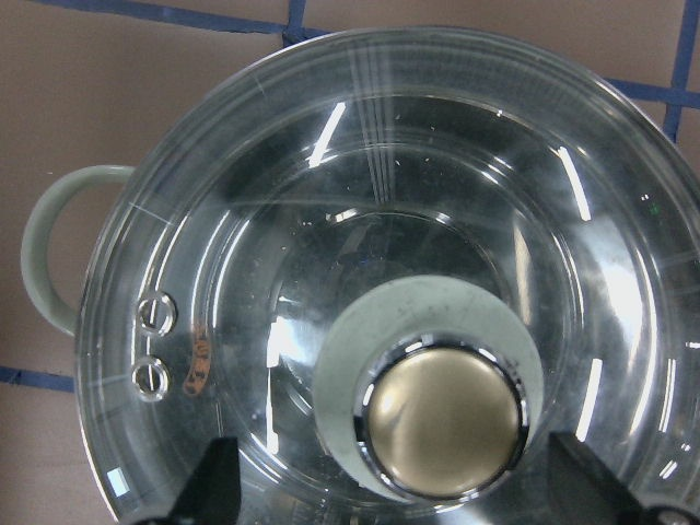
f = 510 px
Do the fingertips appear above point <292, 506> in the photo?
Yes.

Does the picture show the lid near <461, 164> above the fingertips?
Yes.

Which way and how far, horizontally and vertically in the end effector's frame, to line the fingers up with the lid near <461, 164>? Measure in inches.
Shift 1.6 inches to the right and 3.7 inches up.

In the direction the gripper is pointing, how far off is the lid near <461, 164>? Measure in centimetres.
9.5 centimetres in the pointing direction.

